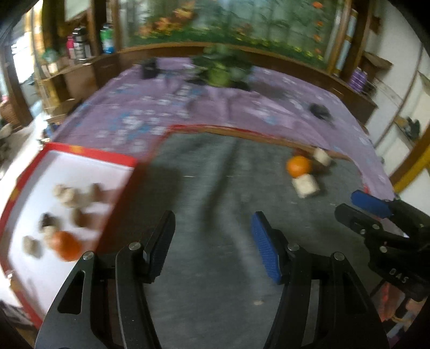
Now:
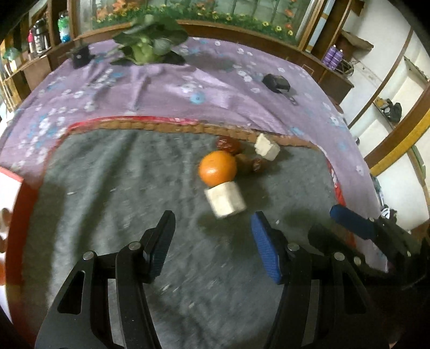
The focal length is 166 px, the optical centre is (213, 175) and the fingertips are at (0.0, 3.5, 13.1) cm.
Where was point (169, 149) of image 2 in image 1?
[263, 153]
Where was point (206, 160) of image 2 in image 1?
[291, 161]
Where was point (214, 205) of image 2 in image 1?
[299, 189]
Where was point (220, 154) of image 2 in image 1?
[301, 157]
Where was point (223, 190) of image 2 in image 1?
[306, 178]
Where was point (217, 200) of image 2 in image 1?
[301, 185]
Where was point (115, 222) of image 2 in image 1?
[237, 197]
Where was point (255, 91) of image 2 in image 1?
[306, 117]
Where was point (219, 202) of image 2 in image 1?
[303, 186]
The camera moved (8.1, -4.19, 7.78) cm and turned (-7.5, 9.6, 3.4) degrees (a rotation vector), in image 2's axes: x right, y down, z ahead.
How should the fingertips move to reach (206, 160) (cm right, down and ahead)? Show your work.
Same point in image 1: (291, 161)
Lens distortion: too large to triangulate
Depth ≈ 15.0 cm
Right of the camera = (x - centre x) × depth / focal length = (206 - 213) × 15.0 / 166 = -0.6 cm
Down from the camera = (y - centre y) × depth / focal length = (160 - 175) × 15.0 / 166 = -1.4 cm
From the fingertips = (right, down, depth) - fingertips = (-0.6, -1.4, 15.0) - (0.0, 3.5, 13.1) = (-0.6, -4.9, 1.9) cm
Between the fingers? no
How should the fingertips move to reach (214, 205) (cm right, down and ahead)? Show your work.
Same point in image 1: (299, 189)
Lens distortion: too large to triangulate
Depth ≈ 13.6 cm
Right of the camera = (x - centre x) × depth / focal length = (214 - 213) × 13.6 / 166 = 0.1 cm
Down from the camera = (y - centre y) × depth / focal length = (205 - 175) × 13.6 / 166 = 2.5 cm
From the fingertips = (right, down, depth) - fingertips = (0.1, 2.5, 13.6) - (0.0, 3.5, 13.1) = (0.1, -1.0, 0.5) cm
Between the fingers? maybe
